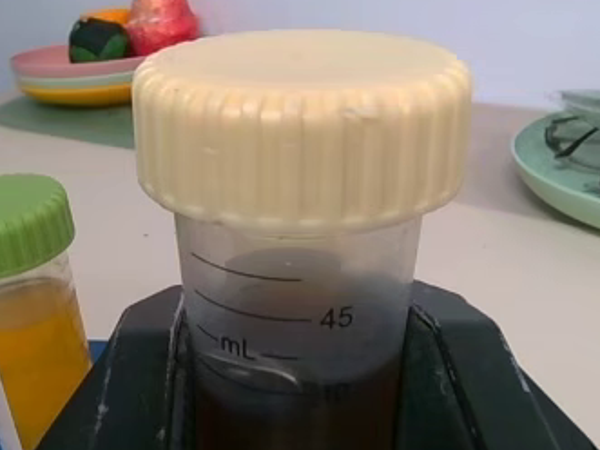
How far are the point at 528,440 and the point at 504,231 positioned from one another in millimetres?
335

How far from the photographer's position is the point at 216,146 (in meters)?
0.064

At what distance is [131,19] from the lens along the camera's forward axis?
0.701m

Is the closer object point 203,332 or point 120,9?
point 203,332

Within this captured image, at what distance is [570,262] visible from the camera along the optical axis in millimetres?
356

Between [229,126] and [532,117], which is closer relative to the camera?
[229,126]

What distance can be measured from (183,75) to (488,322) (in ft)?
0.138

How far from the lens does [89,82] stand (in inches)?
24.43

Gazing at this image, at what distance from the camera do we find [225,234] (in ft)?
0.226

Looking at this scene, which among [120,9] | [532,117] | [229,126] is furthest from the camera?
[120,9]

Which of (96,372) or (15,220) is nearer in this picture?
(96,372)

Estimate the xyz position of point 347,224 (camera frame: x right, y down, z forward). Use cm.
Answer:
(0.4, 0.0, 6.6)

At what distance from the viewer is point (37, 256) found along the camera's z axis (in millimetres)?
145

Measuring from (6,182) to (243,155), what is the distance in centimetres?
11.2

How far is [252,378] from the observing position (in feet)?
0.244

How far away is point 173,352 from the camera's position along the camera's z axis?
0.075 metres

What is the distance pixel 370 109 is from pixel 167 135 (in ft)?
0.062

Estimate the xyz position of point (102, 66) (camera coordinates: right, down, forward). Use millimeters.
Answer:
(-173, -139, 617)

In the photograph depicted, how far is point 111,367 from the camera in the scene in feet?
0.237

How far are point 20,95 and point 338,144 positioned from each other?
0.759 meters

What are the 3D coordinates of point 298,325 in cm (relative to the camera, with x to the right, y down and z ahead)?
(0.0, 1.0, 7.2)

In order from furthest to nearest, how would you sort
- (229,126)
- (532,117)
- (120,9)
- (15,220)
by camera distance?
(120,9), (532,117), (15,220), (229,126)

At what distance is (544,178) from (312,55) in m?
0.337
